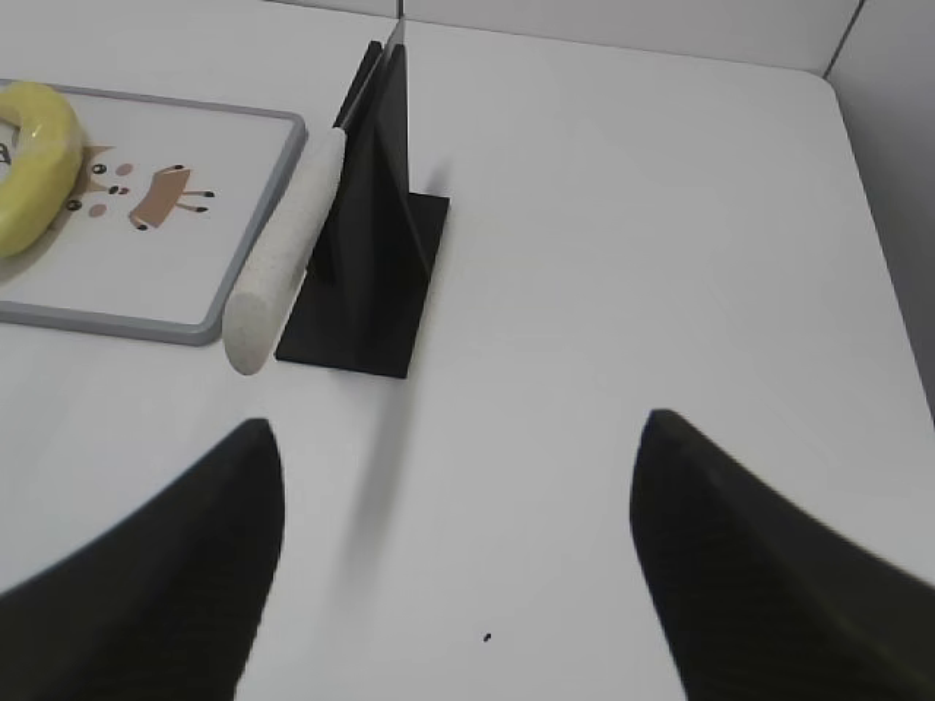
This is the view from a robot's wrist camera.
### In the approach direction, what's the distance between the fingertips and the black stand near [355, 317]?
270 millimeters

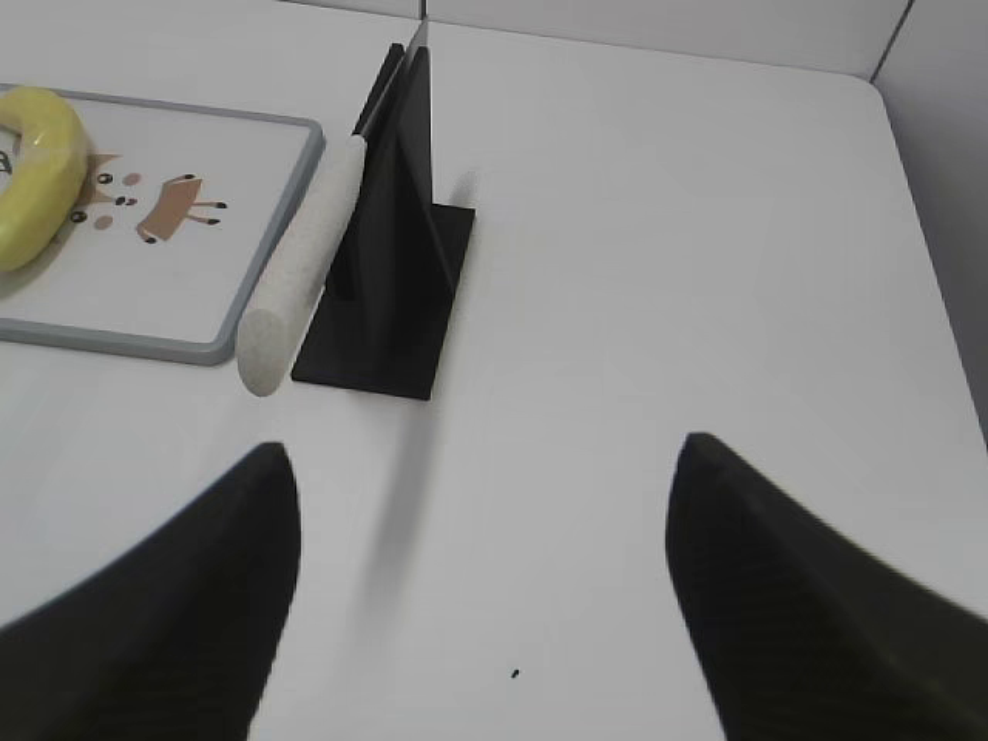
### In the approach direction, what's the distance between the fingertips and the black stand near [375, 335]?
270 millimeters

